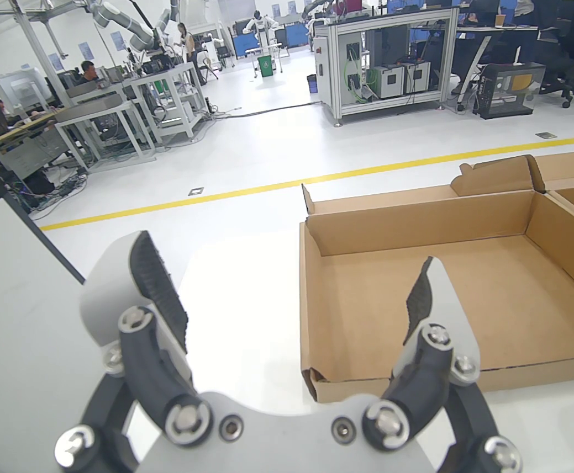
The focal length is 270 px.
Input: what is distance of the spot at (190, 314) to the camera
A: 22.6 cm
B: 36.1 cm
C: 57.6 cm
Output: B: 36.1 cm
Input: Is the spot at (434, 38) more in the foreground than the spot at (203, 60)?
A: Yes
B: No
Output: A: Yes
Input: Figure out whether the spot at (467, 452) or the spot at (220, 85) is nearer the camera.
A: the spot at (220, 85)
B: the spot at (467, 452)
Output: B: the spot at (467, 452)
Input: Give me the depth of the spot at (475, 435).
A: 0.8 cm
B: 6.2 cm
C: 3.1 cm
D: 1.5 cm
Output: B: 6.2 cm
Input: Please report the distance between the lens and the spot at (251, 364).
A: 29.4 cm
B: 90.1 cm
C: 51.4 cm
D: 157.7 cm
Output: A: 29.4 cm
